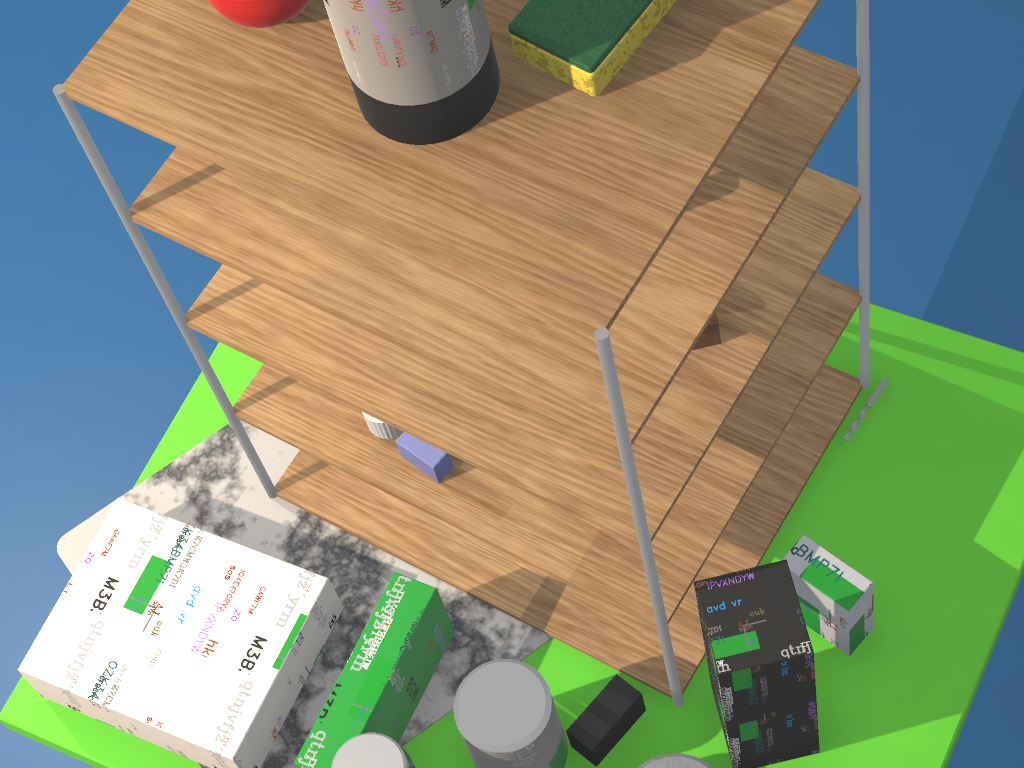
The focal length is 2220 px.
Please estimate how far the box at pixel <760, 664> lies from the point at <193, 372>.
A: 88 cm B: 30 cm C: 151 cm D: 52 cm

C

Please estimate how far the point at <29, 725> lies from the point at <50, 107>.
A: 48 cm B: 27 cm C: 152 cm D: 86 cm

C

Please estimate how far the point at <538, 590> lies from the point at <80, 689>.
A: 26 cm B: 18 cm C: 37 cm D: 12 cm

C

Please estimate how far the point at <921, 485> lies from the point at <887, 458>.
A: 4 cm B: 2 cm

A

Depth estimate for the point at <538, 590>, please.
A: 180 cm B: 84 cm

A

What is the depth value of the box at pixel <760, 664>?
A: 31 cm B: 52 cm C: 90 cm D: 154 cm

D

